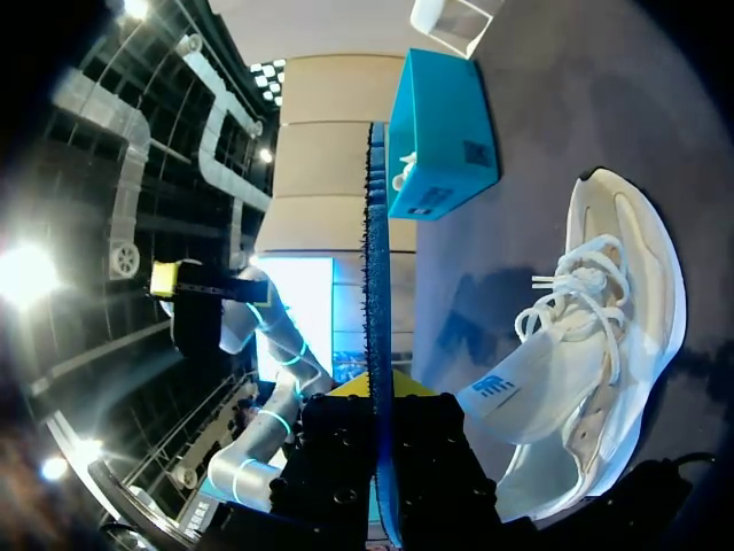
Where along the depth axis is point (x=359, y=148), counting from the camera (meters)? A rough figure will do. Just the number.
2.09

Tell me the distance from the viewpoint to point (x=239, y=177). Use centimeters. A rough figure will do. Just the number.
481

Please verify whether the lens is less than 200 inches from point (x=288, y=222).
yes

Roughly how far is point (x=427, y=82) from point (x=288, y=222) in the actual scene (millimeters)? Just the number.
1928

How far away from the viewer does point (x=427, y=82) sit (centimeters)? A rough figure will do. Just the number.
31

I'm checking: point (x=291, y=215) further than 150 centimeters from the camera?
yes

